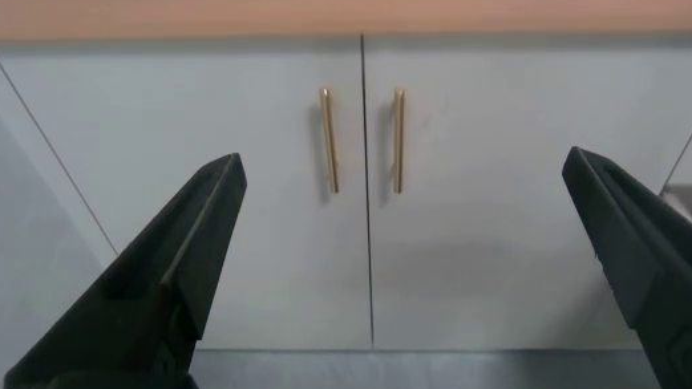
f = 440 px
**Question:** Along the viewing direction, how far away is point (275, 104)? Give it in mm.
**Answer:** 473 mm

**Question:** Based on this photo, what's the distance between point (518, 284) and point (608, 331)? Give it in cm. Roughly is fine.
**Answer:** 26 cm

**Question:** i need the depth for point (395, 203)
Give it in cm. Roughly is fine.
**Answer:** 58 cm

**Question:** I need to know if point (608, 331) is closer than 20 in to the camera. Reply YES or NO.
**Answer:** NO

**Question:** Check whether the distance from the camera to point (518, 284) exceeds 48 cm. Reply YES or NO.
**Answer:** YES

